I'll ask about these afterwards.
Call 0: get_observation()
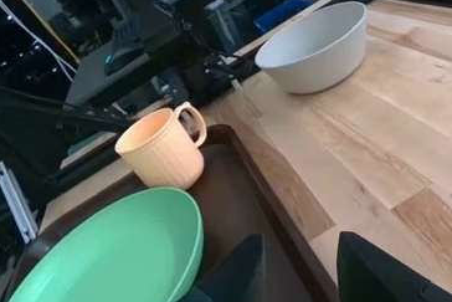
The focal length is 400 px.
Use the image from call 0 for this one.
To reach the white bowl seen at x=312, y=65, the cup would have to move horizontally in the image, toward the right.
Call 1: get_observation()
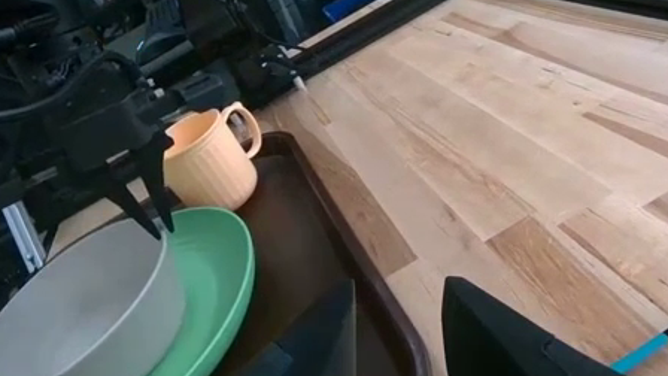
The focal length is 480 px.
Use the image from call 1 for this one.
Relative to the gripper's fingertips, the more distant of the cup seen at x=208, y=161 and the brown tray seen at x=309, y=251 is the cup.
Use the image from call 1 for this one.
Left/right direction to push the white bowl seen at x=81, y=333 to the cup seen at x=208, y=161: right.
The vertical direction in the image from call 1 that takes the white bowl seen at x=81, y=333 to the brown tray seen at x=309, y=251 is up.
